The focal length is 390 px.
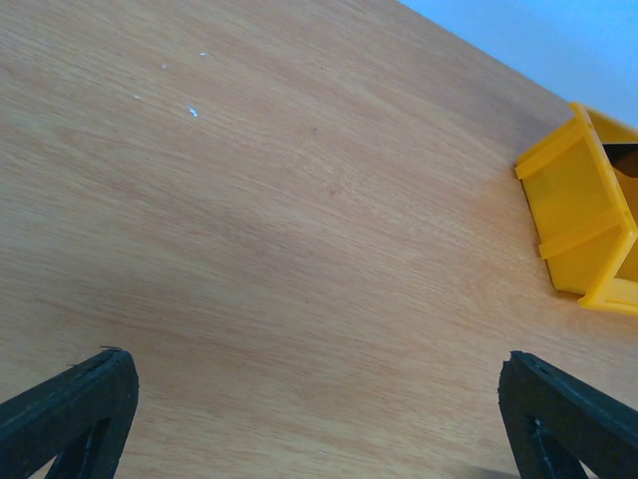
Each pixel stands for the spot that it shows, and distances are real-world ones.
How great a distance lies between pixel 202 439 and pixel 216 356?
38 millimetres

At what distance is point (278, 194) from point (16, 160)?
0.144 m

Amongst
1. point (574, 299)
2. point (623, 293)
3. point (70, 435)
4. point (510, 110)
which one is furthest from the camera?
point (510, 110)

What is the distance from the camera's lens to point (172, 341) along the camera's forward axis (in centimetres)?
19.2

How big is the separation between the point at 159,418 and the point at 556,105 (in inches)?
23.13

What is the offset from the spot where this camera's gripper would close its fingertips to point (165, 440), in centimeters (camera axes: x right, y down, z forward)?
(-6.7, 5.7, 7.7)

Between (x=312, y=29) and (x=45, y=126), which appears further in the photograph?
(x=312, y=29)

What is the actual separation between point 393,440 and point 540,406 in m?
0.158

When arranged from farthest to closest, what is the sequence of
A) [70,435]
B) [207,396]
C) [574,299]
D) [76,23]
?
[574,299], [76,23], [207,396], [70,435]

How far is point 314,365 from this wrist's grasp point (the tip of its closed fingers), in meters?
0.126

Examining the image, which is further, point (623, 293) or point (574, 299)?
point (574, 299)

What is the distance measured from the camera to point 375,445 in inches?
8.23

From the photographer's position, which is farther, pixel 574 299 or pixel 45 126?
pixel 574 299

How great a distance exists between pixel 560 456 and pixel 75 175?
0.236 meters

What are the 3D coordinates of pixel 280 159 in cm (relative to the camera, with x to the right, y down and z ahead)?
(-2.5, -5.4, 27.5)

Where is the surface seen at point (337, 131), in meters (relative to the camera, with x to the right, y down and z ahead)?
(0.017, -0.084, 0.314)

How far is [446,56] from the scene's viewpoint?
1.493 ft

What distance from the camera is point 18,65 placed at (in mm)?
226

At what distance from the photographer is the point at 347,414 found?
21.1 cm

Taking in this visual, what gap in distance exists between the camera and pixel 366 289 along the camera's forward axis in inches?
10.00

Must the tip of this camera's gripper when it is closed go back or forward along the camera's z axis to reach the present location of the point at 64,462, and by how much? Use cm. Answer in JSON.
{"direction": "back", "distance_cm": 1.7}

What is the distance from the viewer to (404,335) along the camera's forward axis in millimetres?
249

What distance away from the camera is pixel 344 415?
210 mm

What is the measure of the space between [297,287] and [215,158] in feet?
0.326

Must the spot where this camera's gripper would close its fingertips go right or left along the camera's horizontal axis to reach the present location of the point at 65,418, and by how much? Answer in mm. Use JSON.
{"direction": "left", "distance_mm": 46}

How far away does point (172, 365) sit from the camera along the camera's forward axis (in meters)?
0.187

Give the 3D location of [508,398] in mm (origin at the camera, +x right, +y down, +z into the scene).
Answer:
(45, 38, 91)
